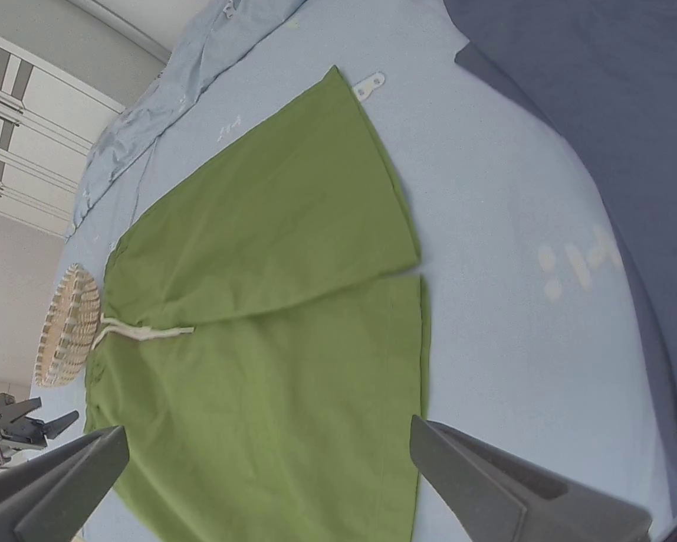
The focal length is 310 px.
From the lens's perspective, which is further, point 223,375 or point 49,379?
point 49,379

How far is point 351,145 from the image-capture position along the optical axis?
26.9 centimetres

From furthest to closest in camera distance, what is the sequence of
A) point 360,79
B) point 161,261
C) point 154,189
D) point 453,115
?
point 154,189
point 161,261
point 360,79
point 453,115

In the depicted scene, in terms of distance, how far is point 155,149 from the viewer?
611 millimetres

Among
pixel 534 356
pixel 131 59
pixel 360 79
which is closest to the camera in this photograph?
pixel 534 356

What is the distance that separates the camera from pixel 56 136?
1032 millimetres

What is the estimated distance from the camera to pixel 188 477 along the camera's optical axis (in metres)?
0.22

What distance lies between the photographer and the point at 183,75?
555 mm

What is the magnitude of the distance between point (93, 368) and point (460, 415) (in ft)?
1.63

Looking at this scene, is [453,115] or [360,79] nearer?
[453,115]

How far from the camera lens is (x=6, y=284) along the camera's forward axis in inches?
73.53

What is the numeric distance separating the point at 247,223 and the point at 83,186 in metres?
1.07

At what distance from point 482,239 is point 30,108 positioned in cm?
177.3

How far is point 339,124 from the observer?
0.29 meters

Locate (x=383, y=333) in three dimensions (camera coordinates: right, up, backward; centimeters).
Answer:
(2.9, -3.9, -19.5)

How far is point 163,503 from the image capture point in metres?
0.22

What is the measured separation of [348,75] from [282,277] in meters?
0.24

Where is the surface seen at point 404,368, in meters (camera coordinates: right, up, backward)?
(0.041, -0.058, -0.182)

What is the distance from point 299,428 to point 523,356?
14.8 centimetres

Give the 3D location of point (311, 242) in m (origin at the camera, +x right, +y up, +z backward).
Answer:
(-0.022, 0.023, -0.247)

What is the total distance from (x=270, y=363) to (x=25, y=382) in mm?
3543

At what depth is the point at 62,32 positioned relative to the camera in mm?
780

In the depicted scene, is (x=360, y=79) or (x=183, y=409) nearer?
(x=183, y=409)
